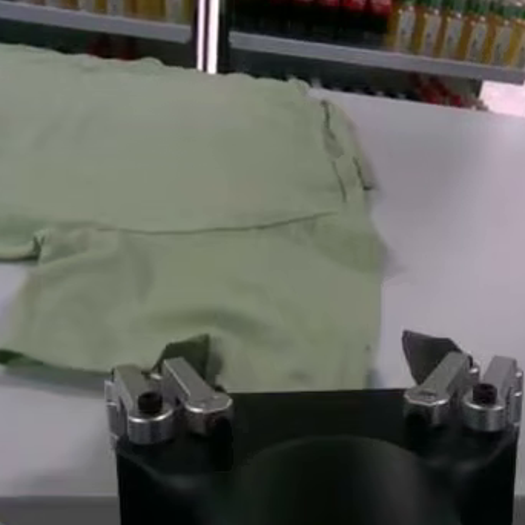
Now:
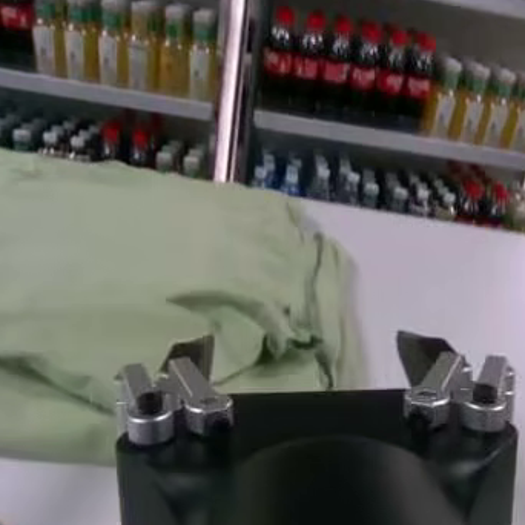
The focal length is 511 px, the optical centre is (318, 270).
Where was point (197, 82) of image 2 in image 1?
[173, 4]
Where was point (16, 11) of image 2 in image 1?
out of view
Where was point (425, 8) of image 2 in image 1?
out of view
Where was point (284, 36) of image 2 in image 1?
out of view
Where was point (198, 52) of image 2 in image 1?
out of view
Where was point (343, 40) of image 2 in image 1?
out of view
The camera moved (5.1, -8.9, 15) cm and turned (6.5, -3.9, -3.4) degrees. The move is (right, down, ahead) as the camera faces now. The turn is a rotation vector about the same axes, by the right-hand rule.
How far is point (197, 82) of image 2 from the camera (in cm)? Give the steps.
Same point in image 1: (173, 4)
Lens distortion: small
Without the rotation = (173, 4) rotated by (-6.5, 3.9, 3.4) degrees = (229, 71)
Disparity in x = 229 - 197 = 32 px
Pixels from centre = 229 - 318 = -89 px
Depth = (focal length * move right - pixels from centre * move ahead) / disparity = (511 * 5.1 - (-89) * 15) / 32 = (2606.1 - (-1335)) / 32 = 3941.1 / 32 = 123.2 cm
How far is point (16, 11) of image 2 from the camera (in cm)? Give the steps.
Same point in image 1: out of view, so can't triangulate
Depth by eye: about 116.5 cm
